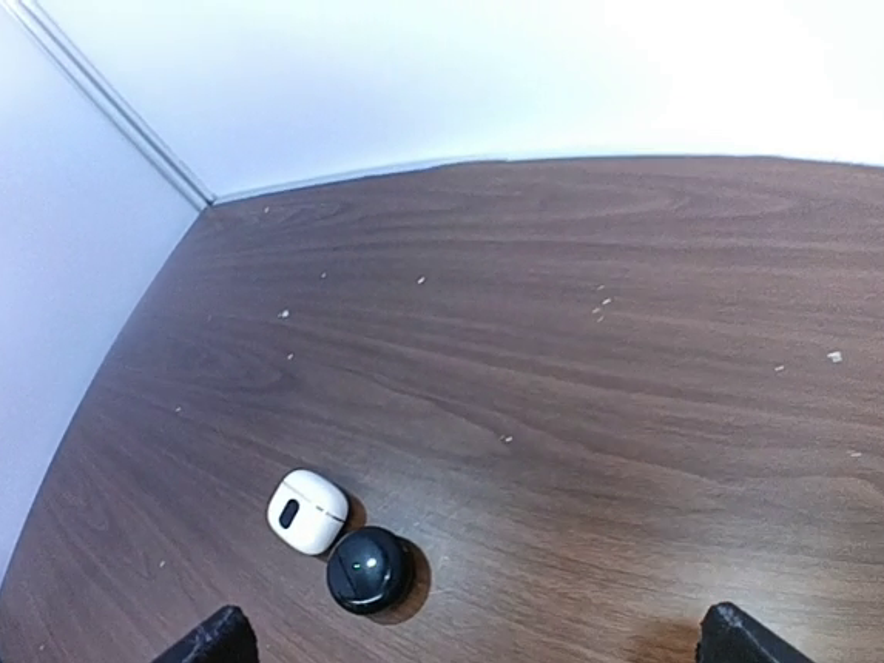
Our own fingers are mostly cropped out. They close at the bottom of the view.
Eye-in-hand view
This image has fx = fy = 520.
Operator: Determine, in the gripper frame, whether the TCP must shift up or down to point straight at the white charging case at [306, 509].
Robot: down
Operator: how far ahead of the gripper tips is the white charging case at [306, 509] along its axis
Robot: 166 millimetres
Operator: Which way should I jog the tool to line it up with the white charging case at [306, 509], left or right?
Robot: left
